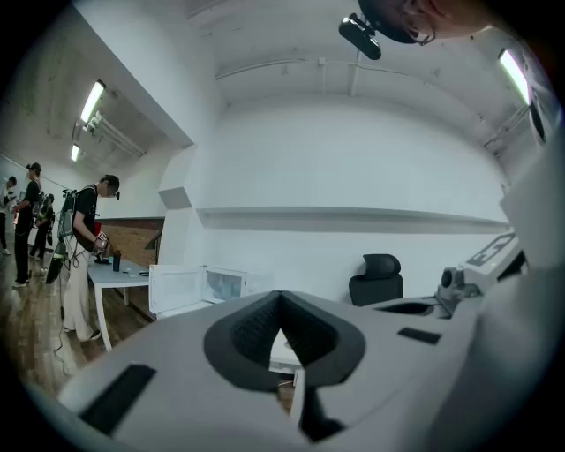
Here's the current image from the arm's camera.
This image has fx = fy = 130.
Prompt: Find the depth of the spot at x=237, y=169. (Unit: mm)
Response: 1101 mm

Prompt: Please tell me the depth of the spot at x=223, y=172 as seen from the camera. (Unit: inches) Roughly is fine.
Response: 44 in

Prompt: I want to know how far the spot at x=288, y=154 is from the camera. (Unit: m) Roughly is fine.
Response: 1.06 m

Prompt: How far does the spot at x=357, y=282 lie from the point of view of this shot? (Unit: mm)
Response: 759 mm

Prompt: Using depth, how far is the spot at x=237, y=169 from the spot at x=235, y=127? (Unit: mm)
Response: 664 mm

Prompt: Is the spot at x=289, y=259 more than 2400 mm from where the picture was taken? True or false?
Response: False

